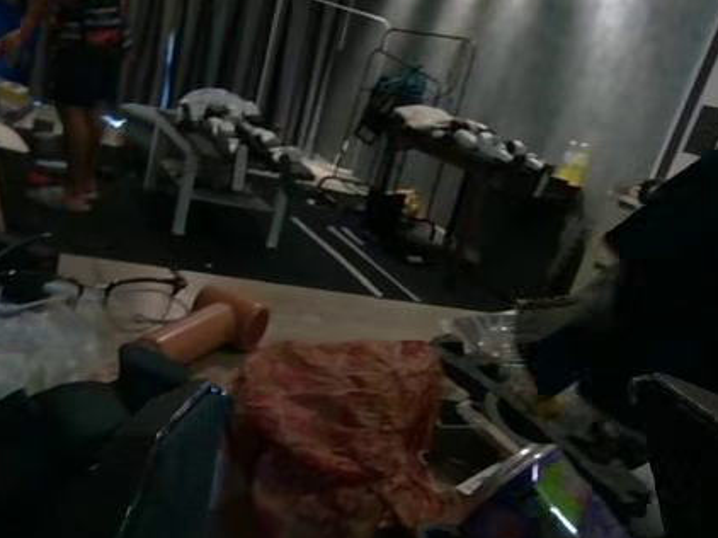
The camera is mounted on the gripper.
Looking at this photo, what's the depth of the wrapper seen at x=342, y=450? around 12.7 inches
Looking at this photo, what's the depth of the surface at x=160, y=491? around 3.1 inches
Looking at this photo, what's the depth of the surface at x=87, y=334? around 17.8 inches
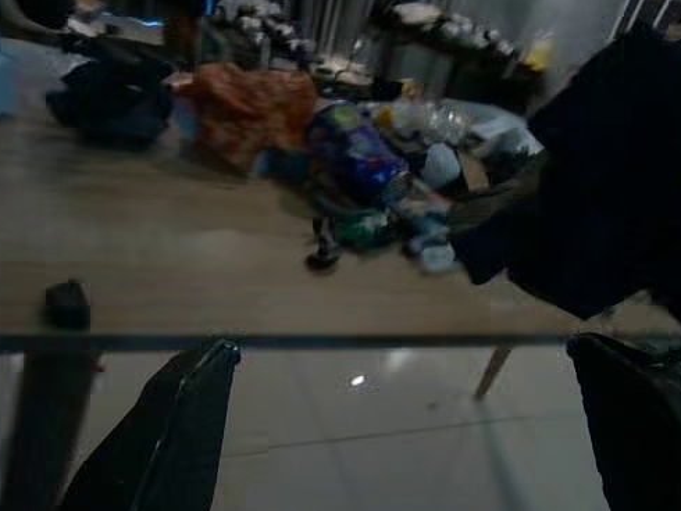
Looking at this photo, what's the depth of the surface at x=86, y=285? around 13.3 inches
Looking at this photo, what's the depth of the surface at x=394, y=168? around 19.8 inches
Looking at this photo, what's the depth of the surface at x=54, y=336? around 11.5 inches
